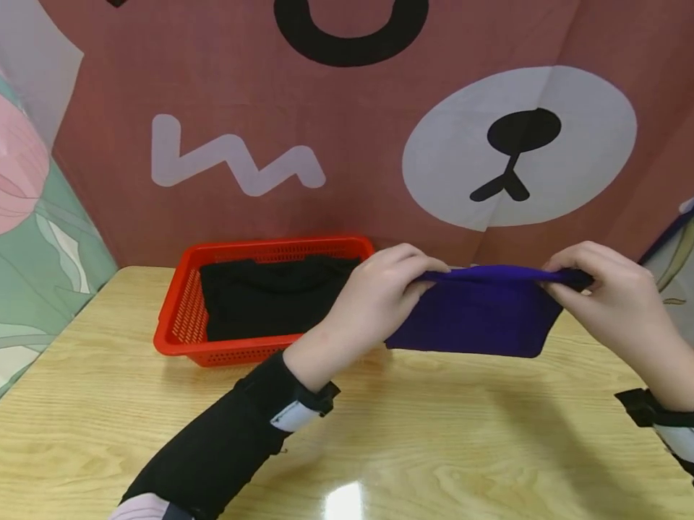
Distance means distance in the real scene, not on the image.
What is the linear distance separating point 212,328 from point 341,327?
50.4cm

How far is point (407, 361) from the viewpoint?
0.559m

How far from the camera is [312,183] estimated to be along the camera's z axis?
1.889 ft

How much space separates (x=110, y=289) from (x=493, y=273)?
70.8 cm

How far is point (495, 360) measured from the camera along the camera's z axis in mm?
578

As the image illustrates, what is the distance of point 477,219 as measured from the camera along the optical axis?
612 mm

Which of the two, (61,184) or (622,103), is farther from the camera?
(61,184)

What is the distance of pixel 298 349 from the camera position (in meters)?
0.305

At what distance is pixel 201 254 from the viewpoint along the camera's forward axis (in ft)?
1.999

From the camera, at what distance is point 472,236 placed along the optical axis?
25.39 inches

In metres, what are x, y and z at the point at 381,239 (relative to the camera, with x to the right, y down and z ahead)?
(0.066, -0.043, 0.658)

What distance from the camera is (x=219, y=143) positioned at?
0.527 m

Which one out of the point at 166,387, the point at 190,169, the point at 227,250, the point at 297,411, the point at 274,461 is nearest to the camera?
the point at 297,411

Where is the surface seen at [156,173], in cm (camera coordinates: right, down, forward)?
(-32.2, -16.3, 56.3)

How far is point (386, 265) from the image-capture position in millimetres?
305

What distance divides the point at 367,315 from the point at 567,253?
209 millimetres

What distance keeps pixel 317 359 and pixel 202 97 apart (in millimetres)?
439

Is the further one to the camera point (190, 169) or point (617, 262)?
point (190, 169)

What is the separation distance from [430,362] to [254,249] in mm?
375

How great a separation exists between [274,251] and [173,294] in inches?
7.62

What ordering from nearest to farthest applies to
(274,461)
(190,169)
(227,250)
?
(274,461)
(190,169)
(227,250)

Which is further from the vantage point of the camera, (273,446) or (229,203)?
(229,203)

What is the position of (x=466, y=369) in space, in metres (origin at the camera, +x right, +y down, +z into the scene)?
(0.190, 0.194, 0.555)
